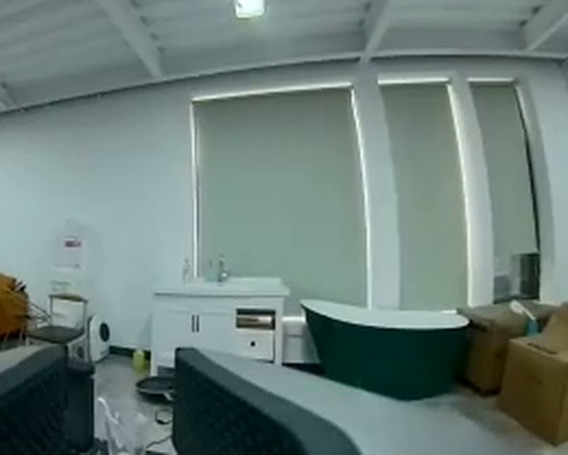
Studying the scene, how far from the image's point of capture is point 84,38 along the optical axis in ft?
7.099

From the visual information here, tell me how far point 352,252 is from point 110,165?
243.5 cm

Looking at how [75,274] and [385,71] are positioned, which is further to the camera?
[385,71]

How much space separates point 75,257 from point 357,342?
8.038 ft

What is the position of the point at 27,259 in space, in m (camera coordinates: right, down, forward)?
(-2.597, 0.417, 2.765)

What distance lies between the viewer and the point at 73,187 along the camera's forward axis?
2.865m

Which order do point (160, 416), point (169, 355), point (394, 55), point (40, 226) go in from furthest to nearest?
point (394, 55) → point (40, 226) → point (169, 355) → point (160, 416)

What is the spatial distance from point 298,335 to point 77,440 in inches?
100.09

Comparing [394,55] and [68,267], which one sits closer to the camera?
[68,267]

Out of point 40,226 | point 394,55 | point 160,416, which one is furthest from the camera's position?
point 394,55

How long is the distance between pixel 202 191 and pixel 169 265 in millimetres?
759

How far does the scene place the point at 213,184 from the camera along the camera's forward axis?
3.072 meters

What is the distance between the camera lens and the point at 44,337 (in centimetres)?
189.9

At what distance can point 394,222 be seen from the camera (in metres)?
3.150

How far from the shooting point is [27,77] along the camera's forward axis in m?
2.488

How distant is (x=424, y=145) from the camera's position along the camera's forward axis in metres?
3.279

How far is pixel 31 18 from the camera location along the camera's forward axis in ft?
5.560

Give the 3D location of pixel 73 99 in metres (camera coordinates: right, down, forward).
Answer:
(-2.169, -1.410, 2.912)

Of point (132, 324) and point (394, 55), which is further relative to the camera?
point (394, 55)

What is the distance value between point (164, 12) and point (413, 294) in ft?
10.326

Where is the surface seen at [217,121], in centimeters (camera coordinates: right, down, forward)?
(-58.7, -101.5, 310.4)

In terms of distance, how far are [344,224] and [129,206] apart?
198.4cm

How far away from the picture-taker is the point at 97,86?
8.953ft
